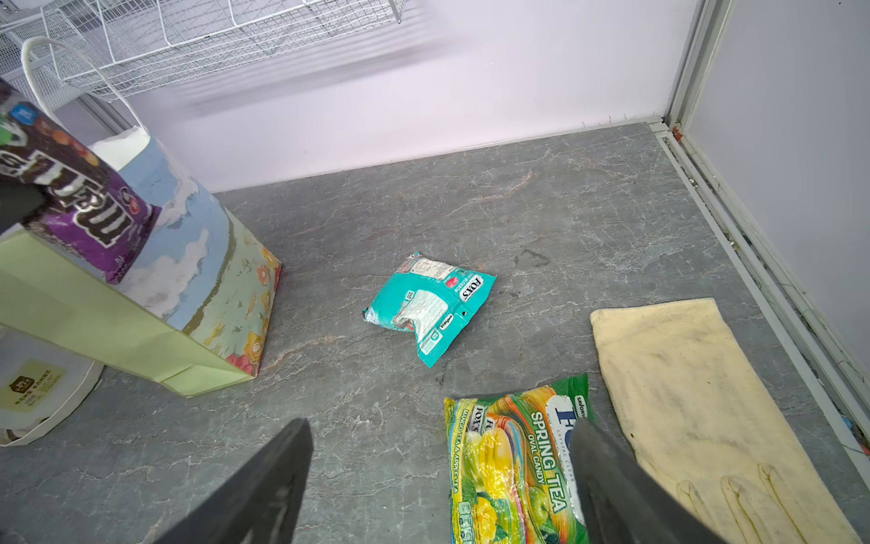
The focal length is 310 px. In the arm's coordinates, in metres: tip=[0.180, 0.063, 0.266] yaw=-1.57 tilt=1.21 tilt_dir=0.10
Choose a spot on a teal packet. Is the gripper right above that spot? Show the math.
Teal packet: at (433, 295)
Spot straight below the gripper: (503, 509)
Offset right in the image ≈ -0.054 m
Offset up in the image ≈ 0.195 m
Image right, in the arm's axes = (cos(yaw), sin(yaw)) = (cos(-1.57), sin(-1.57)) = (0.001, -1.000)
Image up, in the arm's axes = (-sin(yaw), cos(yaw)) = (1.000, 0.001)
Move = offset right × image right + offset up × image up = -0.054 × (0.001, -1.000) + 0.195 × (1.000, 0.001) = (0.195, 0.054) m
New position = tip + move = (0.180, 0.063) + (0.195, 0.054) = (0.375, 0.117) m
Length of the move = √(0.195² + 0.054²) = 0.202 m
Lined up (within 0.02 m)? 0.202 ≥ 0.02, so no
